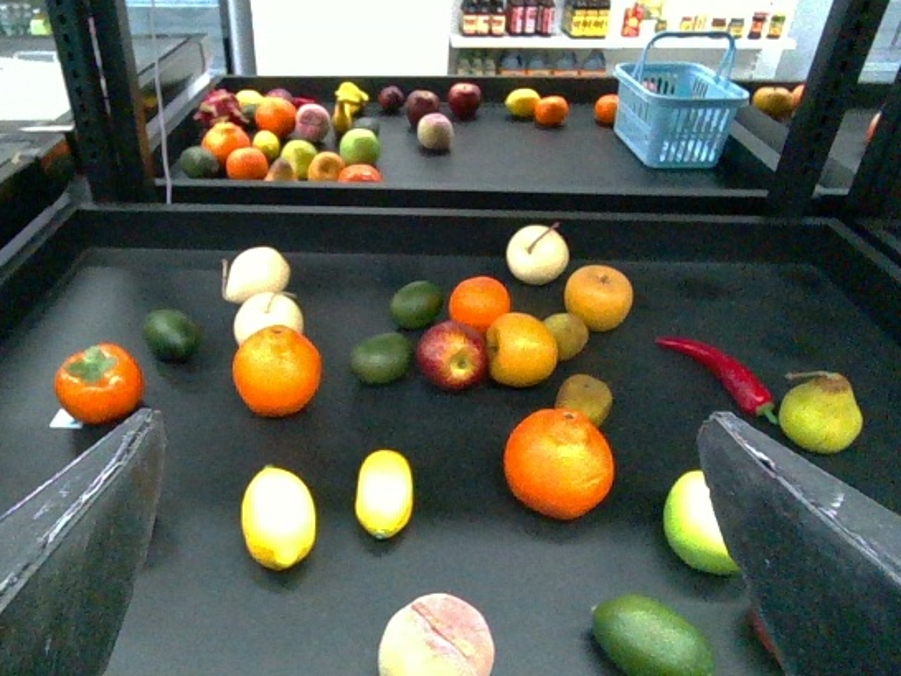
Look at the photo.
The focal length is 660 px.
> what's the in-plane offset to the peach at column 436, row 635 from the tool tip's line
Measure in centimeters.
right by 3.6 cm and down by 37.0 cm
> How far ahead along the tool axis is the peach at column 436, row 635 from the TCP (centimeters)?
about 19.8 cm
